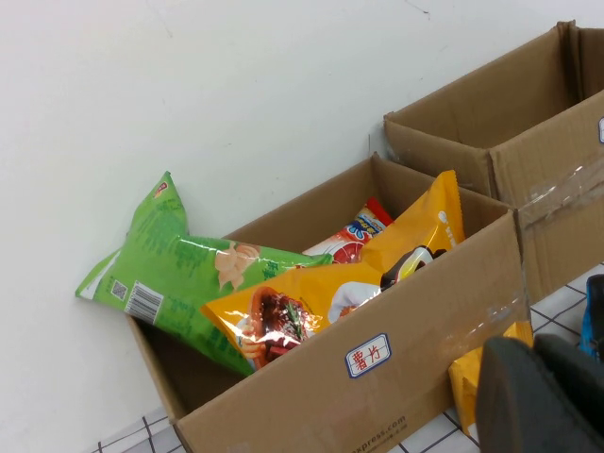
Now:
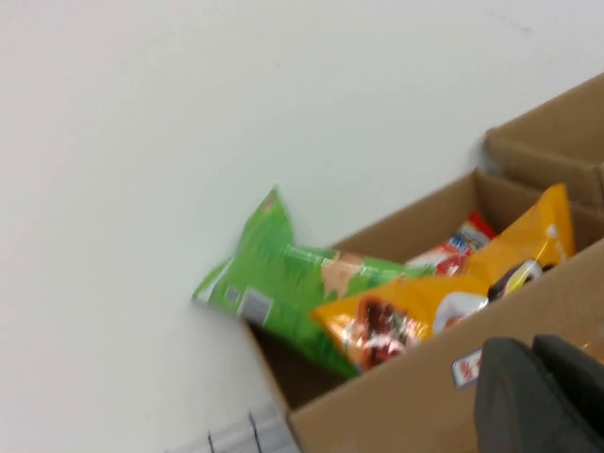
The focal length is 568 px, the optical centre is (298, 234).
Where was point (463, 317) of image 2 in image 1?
[357, 307]
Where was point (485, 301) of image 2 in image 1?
[378, 290]
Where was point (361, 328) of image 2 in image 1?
[255, 323]
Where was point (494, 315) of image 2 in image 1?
[386, 304]
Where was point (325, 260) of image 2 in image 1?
[219, 252]
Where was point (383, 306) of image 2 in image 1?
[278, 299]
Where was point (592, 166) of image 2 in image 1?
[483, 151]
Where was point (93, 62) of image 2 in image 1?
out of view
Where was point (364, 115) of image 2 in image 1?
[260, 98]
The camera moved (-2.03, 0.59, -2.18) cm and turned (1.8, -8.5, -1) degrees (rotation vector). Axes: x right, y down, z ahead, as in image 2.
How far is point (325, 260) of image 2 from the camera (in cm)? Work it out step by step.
In image 1: (219, 252)
Lens distortion: small
Without the rotation = (219, 252) rotated by (-1.8, 8.5, 1) degrees = (303, 269)
Parallax in x = 303 - 325 = -22 px
Pixels from centre = 303 - 298 = 5 px
Depth = (focal length * move right - pixels from centre * move ahead) / parallax = (568 * (-2.03) - 5 * (-2.18)) / (-22) = (-1153.04 - (-10.9)) / (-22) = -1142.14 / (-22) = 51.9 cm
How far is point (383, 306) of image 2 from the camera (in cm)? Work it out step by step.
In image 1: (278, 299)
Lens distortion: small
Without the rotation = (278, 299) rotated by (-1.8, 8.5, 1) degrees = (361, 318)
Parallax in x = 361 - 383 = -22 px
Pixels from centre = 361 - 298 = 63 px
Depth = (focal length * move right - pixels from centre * move ahead) / parallax = (568 * (-2.03) - 63 * (-2.18)) / (-22) = (-1153.04 - (-137.34)) / (-22) = -1015.7 / (-22) = 46.2 cm
